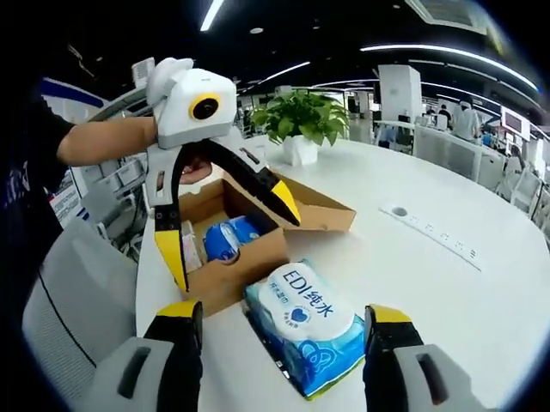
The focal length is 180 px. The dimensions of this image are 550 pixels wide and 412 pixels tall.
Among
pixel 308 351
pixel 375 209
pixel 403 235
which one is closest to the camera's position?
pixel 308 351

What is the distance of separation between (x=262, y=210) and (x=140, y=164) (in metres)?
2.390

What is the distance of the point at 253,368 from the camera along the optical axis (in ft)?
0.525

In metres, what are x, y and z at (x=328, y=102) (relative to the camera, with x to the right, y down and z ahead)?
(0.163, -0.425, 0.534)

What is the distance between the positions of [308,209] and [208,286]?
162 millimetres

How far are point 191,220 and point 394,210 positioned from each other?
20.10 inches

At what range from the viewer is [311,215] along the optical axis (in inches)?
9.48

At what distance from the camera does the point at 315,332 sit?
13.3cm

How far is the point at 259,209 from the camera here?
0.286 m

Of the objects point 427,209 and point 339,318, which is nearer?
point 339,318

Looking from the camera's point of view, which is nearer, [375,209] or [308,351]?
[308,351]

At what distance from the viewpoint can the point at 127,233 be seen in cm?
163.3

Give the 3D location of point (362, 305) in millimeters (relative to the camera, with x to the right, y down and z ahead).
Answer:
(108, 115, 212)

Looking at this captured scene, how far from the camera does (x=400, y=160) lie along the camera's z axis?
0.675 metres

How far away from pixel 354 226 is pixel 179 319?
34.6 centimetres

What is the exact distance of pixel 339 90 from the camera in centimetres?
503.7

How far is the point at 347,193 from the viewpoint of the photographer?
47.0 centimetres

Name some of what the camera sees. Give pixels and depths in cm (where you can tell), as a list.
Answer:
- shoe box (225,257)
- white worktop (448,282)
- wet-wipe pack (307,324): 14.0 cm
